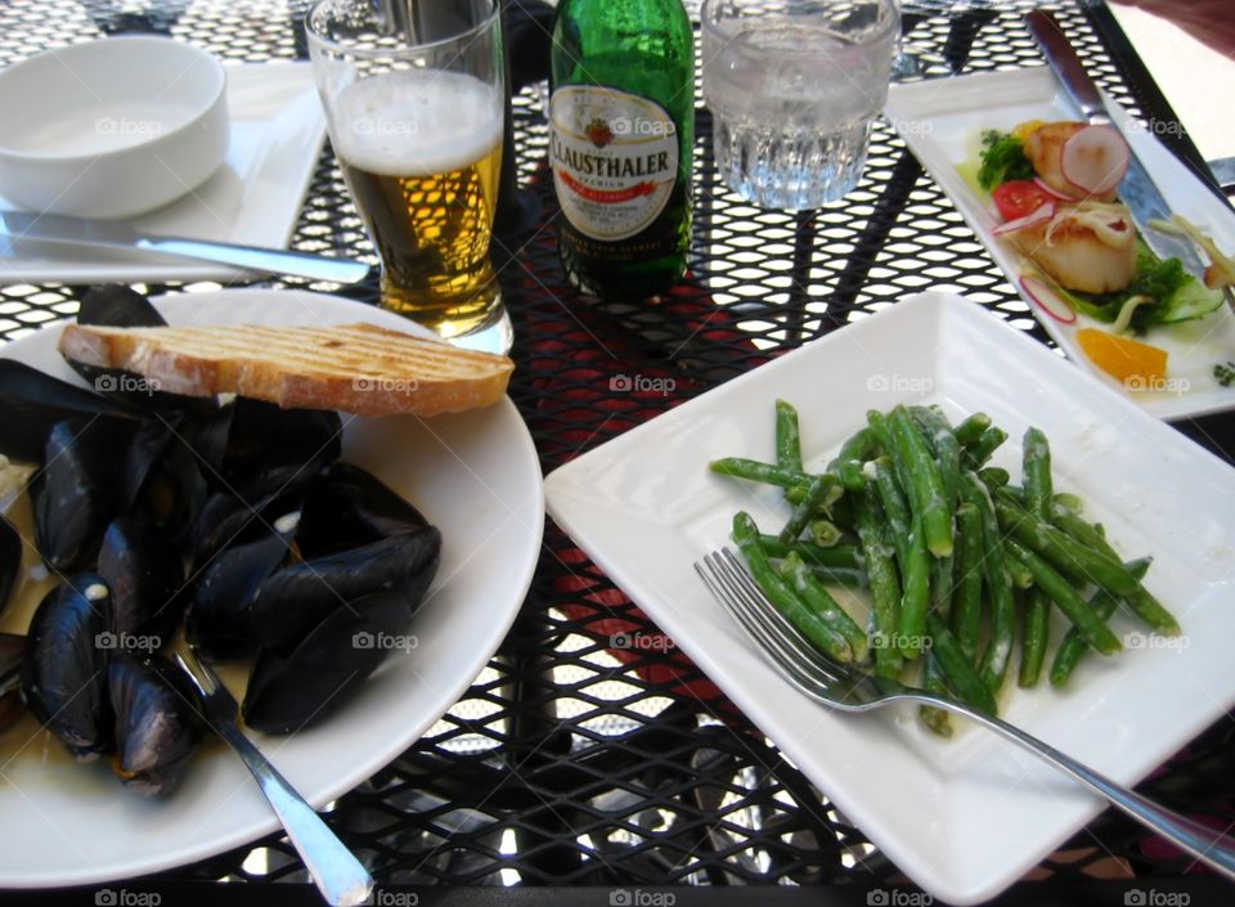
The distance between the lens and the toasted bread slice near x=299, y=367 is 18.8 in.
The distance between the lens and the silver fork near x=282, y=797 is 15.9 in.
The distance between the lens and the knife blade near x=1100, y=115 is 27.6 in.
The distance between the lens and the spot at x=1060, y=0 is 33.1 in.
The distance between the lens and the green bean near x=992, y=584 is 18.9 in.
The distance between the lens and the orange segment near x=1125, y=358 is 22.7 in.
